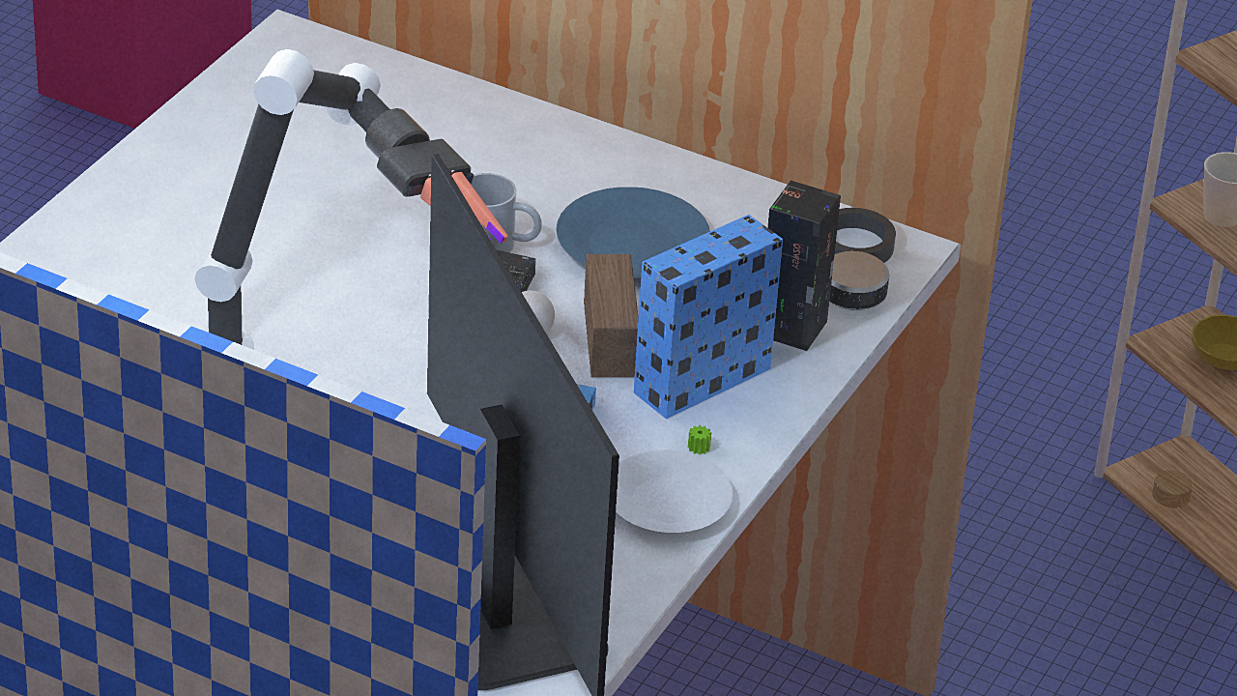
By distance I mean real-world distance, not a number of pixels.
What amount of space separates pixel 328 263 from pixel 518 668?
77.9 cm

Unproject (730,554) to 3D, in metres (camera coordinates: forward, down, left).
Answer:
(5.155, 0.302, -0.163)

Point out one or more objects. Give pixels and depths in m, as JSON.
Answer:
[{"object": "box", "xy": [706, 315], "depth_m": 4.146}, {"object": "can", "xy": [858, 280], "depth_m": 4.380}]

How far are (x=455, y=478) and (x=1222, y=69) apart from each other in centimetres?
208.3

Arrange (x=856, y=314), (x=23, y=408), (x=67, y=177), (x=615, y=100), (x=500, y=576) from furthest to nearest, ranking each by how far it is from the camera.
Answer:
1. (x=67, y=177)
2. (x=615, y=100)
3. (x=856, y=314)
4. (x=500, y=576)
5. (x=23, y=408)

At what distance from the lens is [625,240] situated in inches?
176.21

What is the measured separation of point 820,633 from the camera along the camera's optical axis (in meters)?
5.152

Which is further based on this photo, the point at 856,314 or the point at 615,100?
the point at 615,100

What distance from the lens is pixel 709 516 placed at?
159.20 inches

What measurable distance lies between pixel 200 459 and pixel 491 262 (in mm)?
429

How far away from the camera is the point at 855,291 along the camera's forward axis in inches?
171.94

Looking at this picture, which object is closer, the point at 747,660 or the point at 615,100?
the point at 615,100

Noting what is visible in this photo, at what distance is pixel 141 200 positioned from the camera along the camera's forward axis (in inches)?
177.12

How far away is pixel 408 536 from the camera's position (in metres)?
3.356

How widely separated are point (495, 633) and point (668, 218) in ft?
2.686

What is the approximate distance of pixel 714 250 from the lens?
413.9 centimetres

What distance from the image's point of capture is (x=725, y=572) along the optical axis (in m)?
5.180

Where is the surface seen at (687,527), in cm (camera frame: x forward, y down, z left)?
(402.5, 20.5, -7.9)
